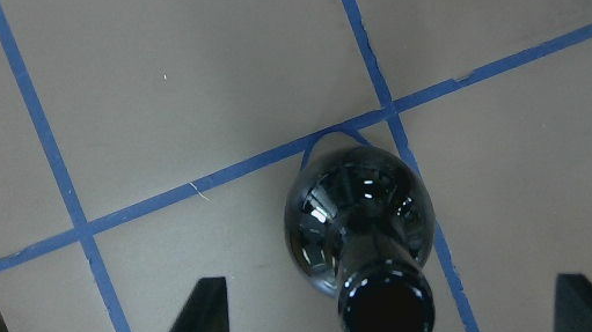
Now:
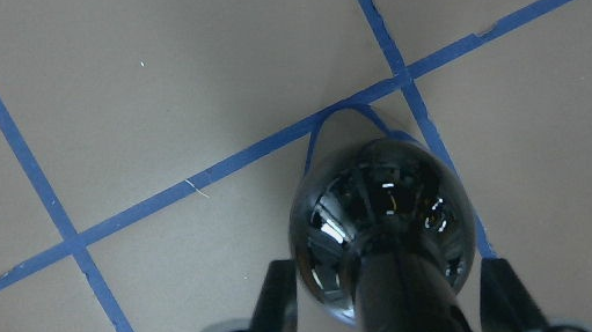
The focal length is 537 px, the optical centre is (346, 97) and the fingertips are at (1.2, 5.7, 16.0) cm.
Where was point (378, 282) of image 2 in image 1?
[356, 249]
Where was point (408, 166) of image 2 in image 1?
[386, 169]
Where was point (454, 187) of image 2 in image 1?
[423, 195]
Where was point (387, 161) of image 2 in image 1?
[369, 163]
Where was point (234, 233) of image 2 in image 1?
[228, 234]
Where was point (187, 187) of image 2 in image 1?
[190, 189]
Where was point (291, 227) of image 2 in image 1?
[285, 217]
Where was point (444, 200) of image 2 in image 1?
[412, 201]
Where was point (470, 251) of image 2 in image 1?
[427, 247]
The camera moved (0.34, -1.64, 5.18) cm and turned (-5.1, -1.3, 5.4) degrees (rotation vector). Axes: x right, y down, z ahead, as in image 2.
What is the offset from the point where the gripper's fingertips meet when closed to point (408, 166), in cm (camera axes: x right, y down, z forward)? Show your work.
Match in image 1: (386, 169)
Lens distortion: small
Without the rotation = (386, 169) rotated by (5.1, 1.3, -5.4) degrees = (402, 116)
Disparity in y = 116 - 166 = -50 px
Pixels from centre = 116 - 97 = 19 px
Depth = (focal length * move down - pixels from centre * move ahead) / disparity = (537 * (-1.64) - 19 * 5.18) / (-50) = (-880.68 - 98.42) / (-50) = -979.1 / (-50) = 19.6 cm
Right of the camera = (x - centre x) * depth / focal length = (408 - 346) * 19.6 / 537 = 2.3 cm
Down from the camera = (y - centre y) * depth / focal length = (166 - 97) * 19.6 / 537 = 2.5 cm
Offset = (right, down, depth) - fingertips = (2.3, 2.5, 19.6) - (1.2, 5.7, 16.0) = (1.1, -3.2, 3.6) cm
Between the fingers? no
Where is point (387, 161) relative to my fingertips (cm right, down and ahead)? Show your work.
Match in image 1: (369, 163)
Lens distortion: small
Without the rotation = (369, 163) rotated by (5.1, 1.3, -5.4) degrees = (385, 112)
Disparity in y = 112 - 161 = -49 px
Pixels from centre = 112 - 97 = 15 px
Depth = (focal length * move down - pixels from centre * move ahead) / disparity = (537 * (-1.64) - 15 * 5.18) / (-49) = (-880.68 - 77.7) / (-49) = -958.38 / (-49) = 19.6 cm
Right of the camera = (x - centre x) * depth / focal length = (387 - 346) * 19.6 / 537 = 1.5 cm
Down from the camera = (y - centre y) * depth / focal length = (161 - 97) * 19.6 / 537 = 2.3 cm
Offset = (right, down, depth) - fingertips = (1.5, 2.3, 19.6) - (1.2, 5.7, 16.0) = (0.3, -3.4, 3.6) cm
Between the fingers? no
